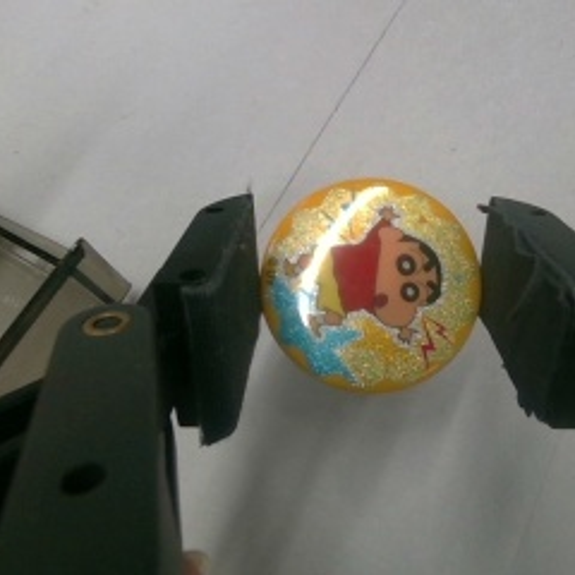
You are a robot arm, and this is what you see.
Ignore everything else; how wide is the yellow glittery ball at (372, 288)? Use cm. 3.9
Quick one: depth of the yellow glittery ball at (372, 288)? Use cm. 9.3
